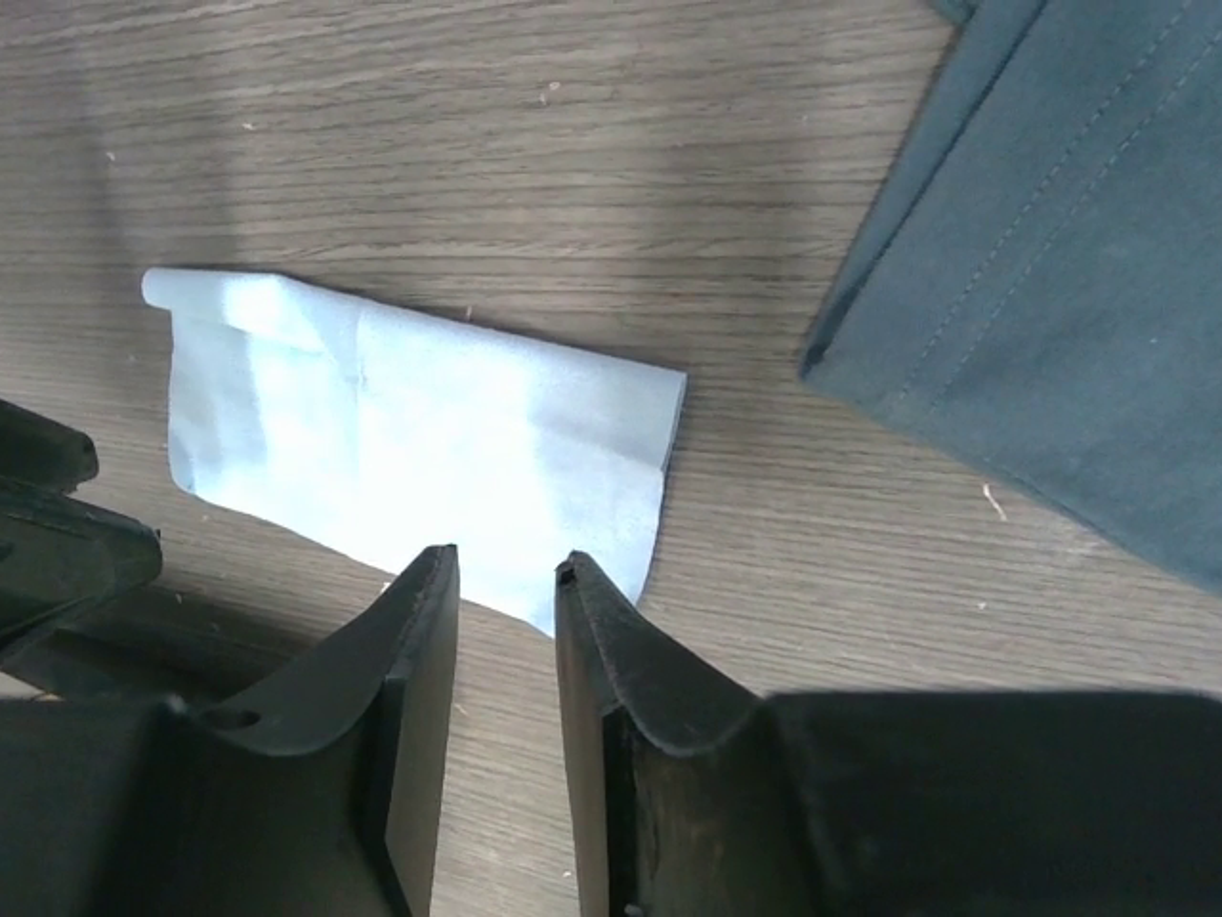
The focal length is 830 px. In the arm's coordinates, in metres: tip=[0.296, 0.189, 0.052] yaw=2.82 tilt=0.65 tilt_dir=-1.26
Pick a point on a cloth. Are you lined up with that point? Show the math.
Cloth: at (400, 430)
Where the gripper would land if lowered vertically: (579, 488)
Error right in the picture ≈ -0.047 m
Error up in the picture ≈ 0.008 m
Picture right, in the arm's axes = (cos(yaw), sin(yaw)) = (cos(2.82), sin(2.82)) = (-0.949, 0.316)
Picture up, in the arm's axes = (-sin(yaw), cos(yaw)) = (-0.316, -0.949)
Move = error right * picture right + error up * picture up = -0.047 * (-0.949, 0.316) + 0.008 * (-0.316, -0.949) = (0.042, -0.022) m
Goal = tip + move = (0.296, 0.189) + (0.042, -0.022) = (0.338, 0.167) m
Length of the move = sqrt(0.042^2 + (-0.022)^2) = 0.047 m
Lined up (within 0.02 m)? 0.047 >= 0.02, so no
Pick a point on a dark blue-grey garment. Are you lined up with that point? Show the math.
Dark blue-grey garment: at (1075, 325)
Where the gripper would land if lowered vertically: (579, 488)
Error right in the picture ≈ 0.086 m
Error up in the picture ≈ 0.045 m
Picture right, in the arm's axes = (cos(yaw), sin(yaw)) = (cos(2.82), sin(2.82)) = (-0.949, 0.316)
Picture up, in the arm's axes = (-sin(yaw), cos(yaw)) = (-0.316, -0.949)
Move = error right * picture right + error up * picture up = 0.086 * (-0.949, 0.316) + 0.045 * (-0.316, -0.949) = (-0.096, -0.016) m
Goal = tip + move = (0.296, 0.189) + (-0.096, -0.016) = (0.200, 0.173) m
Length of the move = sqrt((-0.096)^2 + (-0.016)^2) = 0.097 m
Lined up (within 0.02 m)? 0.097 >= 0.02, so no
